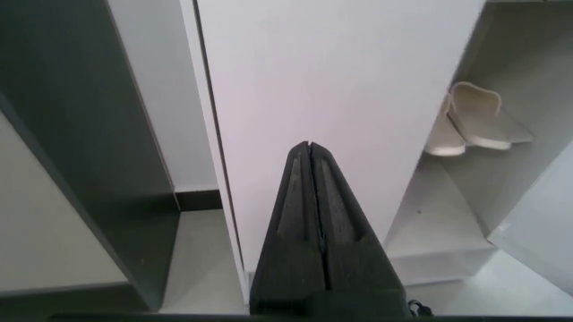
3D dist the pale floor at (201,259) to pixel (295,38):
21 in.
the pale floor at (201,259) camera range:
24 in.
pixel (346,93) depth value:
11 in.
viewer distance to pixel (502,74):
19 in.
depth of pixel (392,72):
10 in.
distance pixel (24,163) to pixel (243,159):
8 in.
